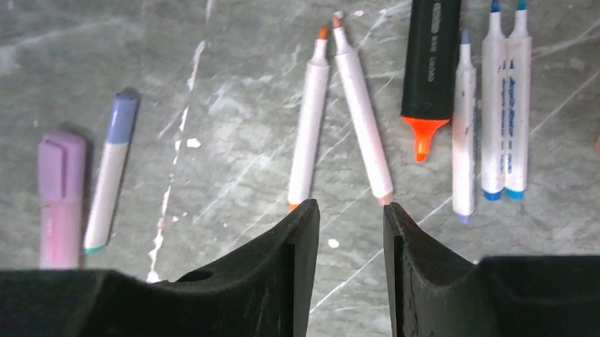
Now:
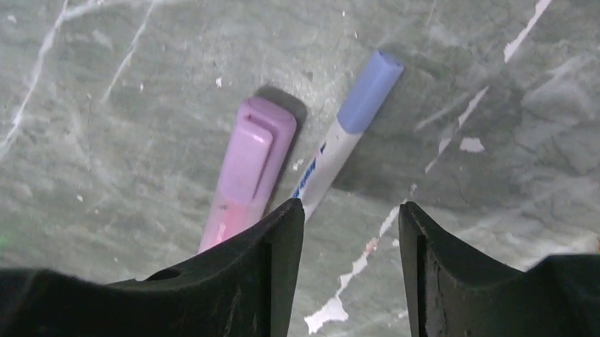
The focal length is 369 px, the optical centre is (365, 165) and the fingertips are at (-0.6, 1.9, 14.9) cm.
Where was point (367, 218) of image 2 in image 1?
[152, 203]
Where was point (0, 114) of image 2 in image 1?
out of view
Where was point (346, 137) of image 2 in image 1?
[110, 146]
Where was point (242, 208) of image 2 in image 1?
[58, 204]
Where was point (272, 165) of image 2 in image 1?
[72, 172]
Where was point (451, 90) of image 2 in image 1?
[169, 111]
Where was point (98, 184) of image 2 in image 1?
out of view
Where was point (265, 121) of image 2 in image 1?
[58, 142]
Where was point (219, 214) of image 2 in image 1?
[45, 212]
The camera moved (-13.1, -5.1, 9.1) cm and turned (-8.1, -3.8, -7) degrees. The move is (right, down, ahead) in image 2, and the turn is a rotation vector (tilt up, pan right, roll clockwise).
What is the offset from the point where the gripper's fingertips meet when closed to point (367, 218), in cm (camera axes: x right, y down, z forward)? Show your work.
Same point in image 1: (152, 203)
Lens distortion: small
Corrected for the turn = (152, 203) rotated by (8.1, 3.8, 7) degrees = (184, 127)
Disparity in x = 184 - 367 = -183 px
Pixels from centre = 184 - 365 = -181 px
Depth = (focal length × move right - pixels from centre × move ahead) / disparity = (369 × (-13.1) - (-181) × 9.1) / (-183) = (-4833.9 - (-1647.1)) / (-183) = -3186.8 / (-183) = 17.4 cm
Right of the camera = (x - centre x) × depth / focal length = (367 - 365) × 17.4 / 369 = 0.1 cm
Down from the camera = (y - centre y) × depth / focal length = (218 - 165) × 17.4 / 369 = 2.5 cm
Offset = (right, down, depth) - fingertips = (0.1, 2.5, 17.4) - (-0.6, 1.9, 14.9) = (0.7, 0.6, 2.5) cm
Between the fingers? no
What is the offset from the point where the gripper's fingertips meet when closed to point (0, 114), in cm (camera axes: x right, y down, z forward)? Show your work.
Same point in image 1: out of view, so can't triangulate
Depth ≈ 18.2 cm
Right of the camera ≈ -18.2 cm
Down from the camera ≈ -2.5 cm
Offset = (right, down, depth) - fingertips = (-18.2, -2.5, 18.2) - (-0.6, 1.9, 14.9) = (-17.6, -4.4, 3.3) cm
Between the fingers? no
